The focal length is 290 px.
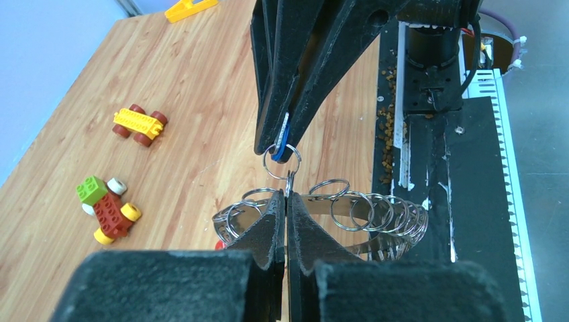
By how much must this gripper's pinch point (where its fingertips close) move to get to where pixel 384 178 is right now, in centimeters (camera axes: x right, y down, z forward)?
(11.9, 0.0, 20.8)

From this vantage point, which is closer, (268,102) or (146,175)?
(268,102)

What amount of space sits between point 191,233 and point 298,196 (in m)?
0.301

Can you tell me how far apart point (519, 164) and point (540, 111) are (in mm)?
79

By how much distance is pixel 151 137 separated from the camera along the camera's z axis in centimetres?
49.0

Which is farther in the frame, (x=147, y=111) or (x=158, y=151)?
(x=147, y=111)

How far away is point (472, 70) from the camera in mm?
337

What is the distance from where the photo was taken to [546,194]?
0.960 feet

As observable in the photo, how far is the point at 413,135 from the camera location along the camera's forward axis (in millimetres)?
370

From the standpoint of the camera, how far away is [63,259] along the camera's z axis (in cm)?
43.1

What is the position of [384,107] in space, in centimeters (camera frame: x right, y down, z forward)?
(13.2, -7.9, 40.6)

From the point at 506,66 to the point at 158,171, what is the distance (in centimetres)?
52.5

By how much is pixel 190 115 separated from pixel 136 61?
0.270 metres

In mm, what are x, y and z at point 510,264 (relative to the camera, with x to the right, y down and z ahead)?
(210, 96, 272)

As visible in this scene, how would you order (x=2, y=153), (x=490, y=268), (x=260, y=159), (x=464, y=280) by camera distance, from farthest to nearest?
(x=2, y=153)
(x=260, y=159)
(x=490, y=268)
(x=464, y=280)

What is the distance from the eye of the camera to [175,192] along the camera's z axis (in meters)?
0.432

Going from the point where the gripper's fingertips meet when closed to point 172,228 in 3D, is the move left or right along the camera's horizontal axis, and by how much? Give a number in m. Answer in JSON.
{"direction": "left", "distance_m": 0.162}

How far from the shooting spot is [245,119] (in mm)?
464

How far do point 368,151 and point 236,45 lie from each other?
1.180 ft

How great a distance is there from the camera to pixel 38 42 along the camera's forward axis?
2.051 feet

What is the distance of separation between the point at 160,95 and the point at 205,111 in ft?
0.424

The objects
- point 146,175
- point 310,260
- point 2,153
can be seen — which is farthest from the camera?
point 2,153

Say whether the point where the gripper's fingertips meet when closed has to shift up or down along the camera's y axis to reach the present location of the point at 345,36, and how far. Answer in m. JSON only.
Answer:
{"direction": "up", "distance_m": 0.068}

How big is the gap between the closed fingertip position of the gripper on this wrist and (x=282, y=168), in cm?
25.0

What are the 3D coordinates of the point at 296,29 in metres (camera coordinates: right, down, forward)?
(0.003, -0.052, 0.112)

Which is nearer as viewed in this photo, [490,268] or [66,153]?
[490,268]

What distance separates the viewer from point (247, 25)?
23.41 inches
